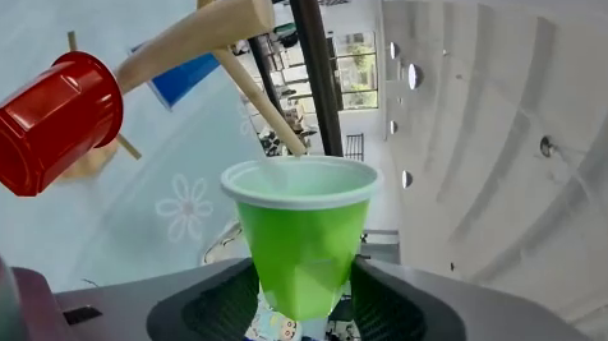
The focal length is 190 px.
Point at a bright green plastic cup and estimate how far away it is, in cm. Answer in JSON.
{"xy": [302, 208], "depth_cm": 7.7}
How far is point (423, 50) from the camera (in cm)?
424.0
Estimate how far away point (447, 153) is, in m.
4.419
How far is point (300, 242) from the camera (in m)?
0.085
